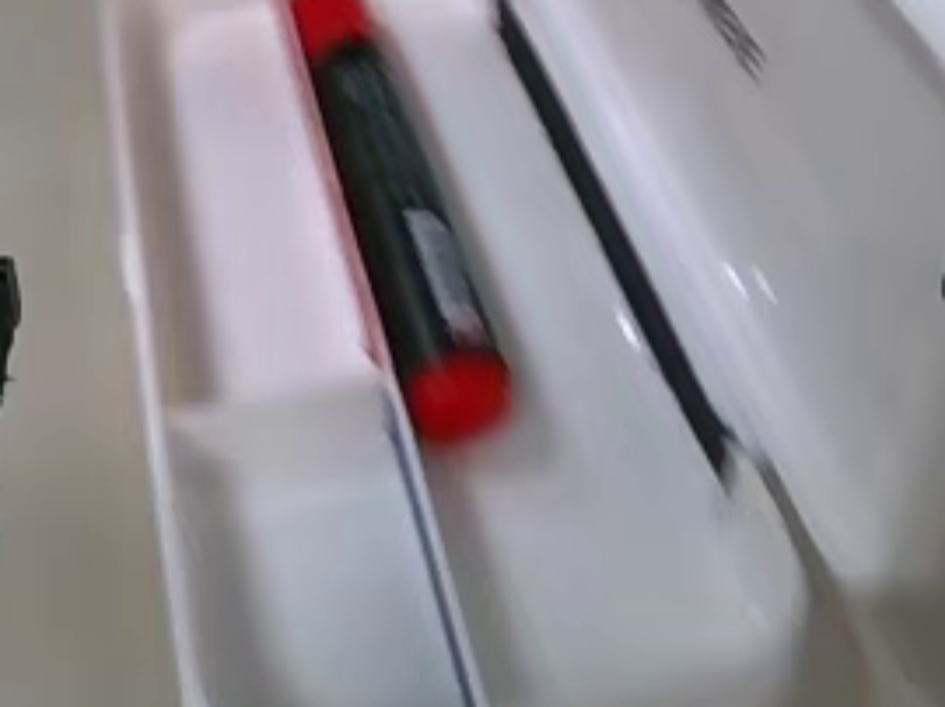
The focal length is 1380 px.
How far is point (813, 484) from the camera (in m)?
0.19
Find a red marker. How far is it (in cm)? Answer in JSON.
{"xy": [449, 362], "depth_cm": 21.1}
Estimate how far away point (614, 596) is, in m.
0.20
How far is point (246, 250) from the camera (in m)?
0.26
